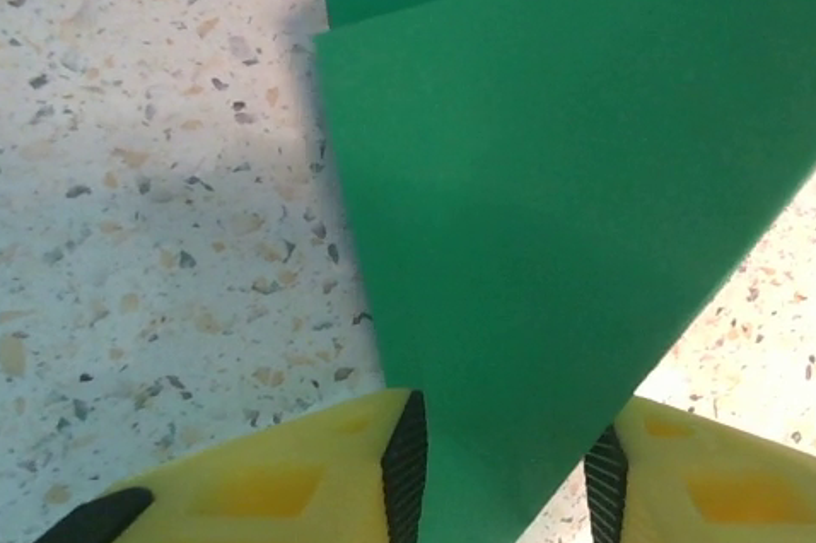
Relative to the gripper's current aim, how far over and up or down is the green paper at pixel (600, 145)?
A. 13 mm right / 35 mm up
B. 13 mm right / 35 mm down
A.

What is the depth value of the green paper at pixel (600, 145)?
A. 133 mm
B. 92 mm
B.

